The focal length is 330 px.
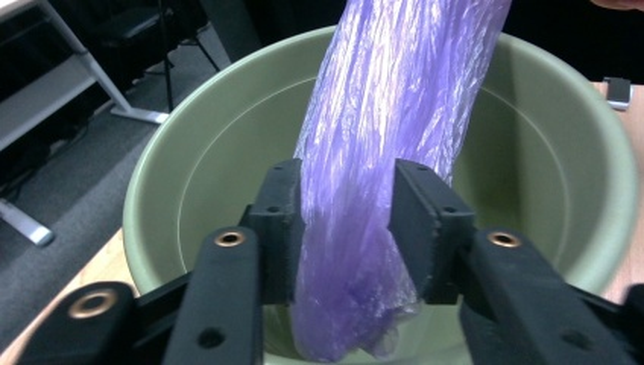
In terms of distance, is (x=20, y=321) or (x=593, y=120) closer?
(x=593, y=120)

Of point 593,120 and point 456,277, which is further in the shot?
point 593,120

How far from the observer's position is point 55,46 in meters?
1.659

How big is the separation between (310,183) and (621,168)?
0.110 m

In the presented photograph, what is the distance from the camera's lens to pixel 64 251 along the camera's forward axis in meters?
1.295

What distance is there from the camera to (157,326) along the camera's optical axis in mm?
64

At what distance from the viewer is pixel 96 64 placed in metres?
1.672

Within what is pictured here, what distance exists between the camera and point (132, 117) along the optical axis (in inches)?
71.95

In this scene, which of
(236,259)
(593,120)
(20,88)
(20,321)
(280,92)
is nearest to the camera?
(236,259)

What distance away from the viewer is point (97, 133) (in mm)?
1825

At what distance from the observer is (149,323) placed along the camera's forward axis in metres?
0.064

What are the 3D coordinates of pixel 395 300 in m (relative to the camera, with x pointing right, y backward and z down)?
(0.027, -0.119, 0.043)

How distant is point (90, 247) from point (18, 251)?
337 millimetres

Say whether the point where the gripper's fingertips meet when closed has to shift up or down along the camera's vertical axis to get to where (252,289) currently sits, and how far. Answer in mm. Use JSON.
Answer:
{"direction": "down", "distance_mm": 17}

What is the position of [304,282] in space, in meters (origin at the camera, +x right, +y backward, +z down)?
(-0.007, -0.123, 0.037)

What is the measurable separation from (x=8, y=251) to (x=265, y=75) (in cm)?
172.7

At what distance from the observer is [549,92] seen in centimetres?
15.6

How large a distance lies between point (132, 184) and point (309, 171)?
0.291 feet

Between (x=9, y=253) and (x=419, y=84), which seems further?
(x=9, y=253)

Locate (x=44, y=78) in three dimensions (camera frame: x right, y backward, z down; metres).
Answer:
(-1.339, -1.578, -0.504)

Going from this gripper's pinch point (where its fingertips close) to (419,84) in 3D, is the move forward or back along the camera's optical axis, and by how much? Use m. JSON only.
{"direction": "forward", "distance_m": 0.028}

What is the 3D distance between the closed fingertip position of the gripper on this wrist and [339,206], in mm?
17

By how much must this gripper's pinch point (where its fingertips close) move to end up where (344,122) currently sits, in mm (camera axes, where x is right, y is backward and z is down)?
(-1, -25, -27)

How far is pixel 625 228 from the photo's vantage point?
0.102 metres

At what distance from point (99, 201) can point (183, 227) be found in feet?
5.137

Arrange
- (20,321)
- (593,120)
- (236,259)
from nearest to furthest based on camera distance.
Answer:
(236,259) < (593,120) < (20,321)

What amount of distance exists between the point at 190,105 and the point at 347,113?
111 mm
